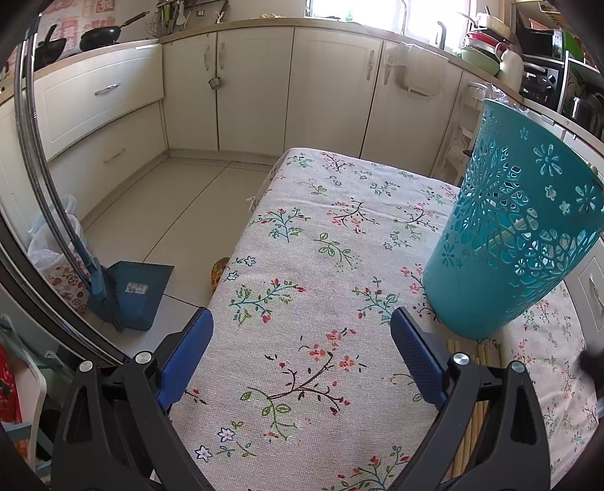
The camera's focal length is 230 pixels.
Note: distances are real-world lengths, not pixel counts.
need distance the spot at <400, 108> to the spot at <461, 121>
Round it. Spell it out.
Twenty-eight centimetres.
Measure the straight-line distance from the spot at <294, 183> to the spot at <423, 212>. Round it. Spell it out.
Sixteen centimetres.
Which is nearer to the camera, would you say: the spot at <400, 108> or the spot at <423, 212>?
The spot at <423, 212>.
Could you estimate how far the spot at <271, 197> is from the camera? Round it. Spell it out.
Twenty-four centimetres.
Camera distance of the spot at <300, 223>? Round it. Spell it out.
Twenty-two centimetres.
